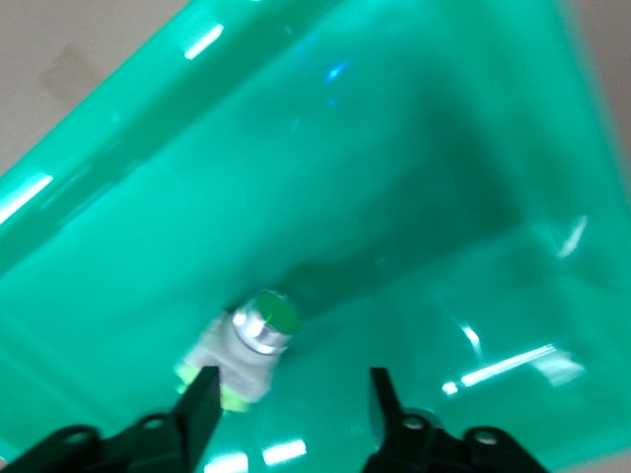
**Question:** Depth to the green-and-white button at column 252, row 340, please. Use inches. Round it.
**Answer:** Depth: 7 inches.

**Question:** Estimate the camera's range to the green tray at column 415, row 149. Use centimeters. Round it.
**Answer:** It's about 16 centimeters away.

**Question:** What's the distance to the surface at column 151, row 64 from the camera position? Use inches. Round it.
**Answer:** 6 inches, roughly.

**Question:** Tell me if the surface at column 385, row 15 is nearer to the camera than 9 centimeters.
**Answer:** no

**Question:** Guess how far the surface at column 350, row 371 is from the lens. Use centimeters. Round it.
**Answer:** Somewhere near 22 centimeters.

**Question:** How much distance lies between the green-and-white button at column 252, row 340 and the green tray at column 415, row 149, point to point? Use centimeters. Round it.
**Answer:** It comes to 11 centimeters.

